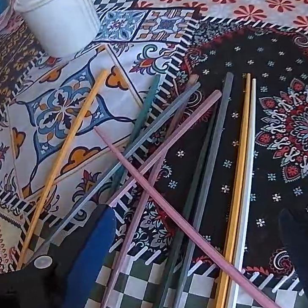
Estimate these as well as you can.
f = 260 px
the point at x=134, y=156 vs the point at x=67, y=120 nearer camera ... the point at x=134, y=156
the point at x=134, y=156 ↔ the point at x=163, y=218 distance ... 5.9 cm
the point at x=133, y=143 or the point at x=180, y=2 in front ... the point at x=133, y=143
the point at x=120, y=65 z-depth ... 27.2 cm
